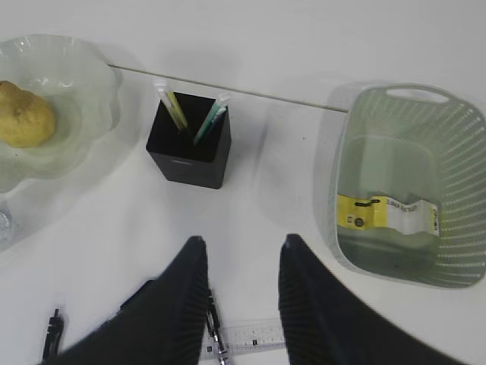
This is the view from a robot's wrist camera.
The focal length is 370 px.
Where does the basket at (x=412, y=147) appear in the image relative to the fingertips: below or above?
above

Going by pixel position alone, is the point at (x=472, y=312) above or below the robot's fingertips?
below

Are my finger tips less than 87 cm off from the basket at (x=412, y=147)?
yes

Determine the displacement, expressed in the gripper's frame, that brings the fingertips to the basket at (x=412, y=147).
right 22.8 cm, down 10.3 cm and forward 34.5 cm

